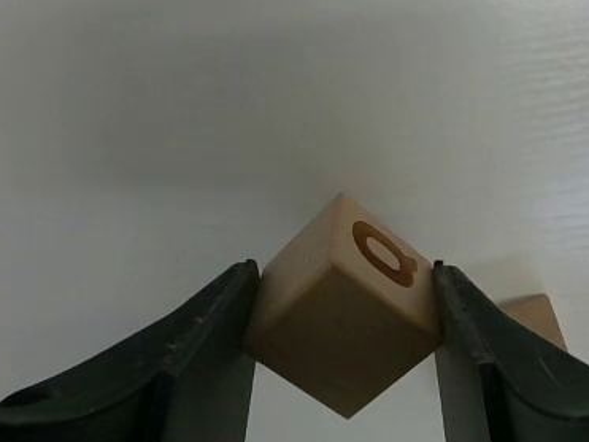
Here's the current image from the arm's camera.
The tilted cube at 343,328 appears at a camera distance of 11.9 cm.
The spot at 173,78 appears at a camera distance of 16.8 cm.
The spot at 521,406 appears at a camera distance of 6.2 cm.
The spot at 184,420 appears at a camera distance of 9.1 cm.
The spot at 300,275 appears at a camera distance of 12.0 cm.
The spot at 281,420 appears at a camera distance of 21.6 cm.
